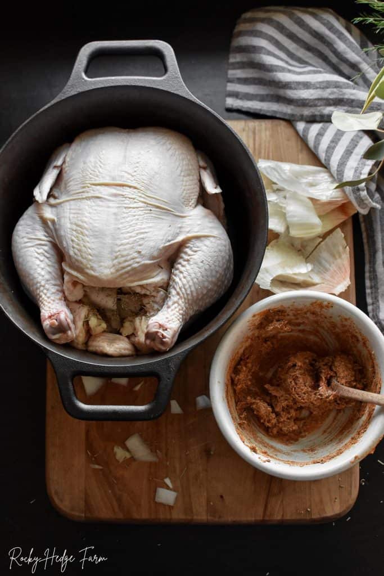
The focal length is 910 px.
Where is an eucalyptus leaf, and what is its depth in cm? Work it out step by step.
Position in the image: (355, 181)
Edge pixels: (335, 188), (376, 172)
Size in the image = √((376 − 335)² + (188 − 172)²) = 44 px
True size ≈ 4.6 cm
Distance from the camera = focal length × true size / size in the image = 910 × 4.6 / 44 = 95.1 cm
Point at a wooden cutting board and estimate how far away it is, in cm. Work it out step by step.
Position in the image: (184, 433)
Edge pixels: (138, 520), (316, 160)
Size in the image = √((316 − 138)² + (520 − 160)²) = 402 px
True size ≈ 43.4 cm
Distance from the camera = focal length × true size / size in the image = 910 × 43.4 / 402 = 98.2 cm
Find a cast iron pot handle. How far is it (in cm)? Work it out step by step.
Position in the image: (111, 371)
Edge pixels: (58, 387), (171, 386)
Size in the image = √((171 − 58)² + (387 − 386)²) = 113 px
True size ≈ 10.7 cm
Distance from the camera = focal length × true size / size in the image = 910 × 10.7 / 113 = 86.2 cm
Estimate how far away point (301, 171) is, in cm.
100.5
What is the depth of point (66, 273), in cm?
90.5
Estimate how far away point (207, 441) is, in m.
0.98
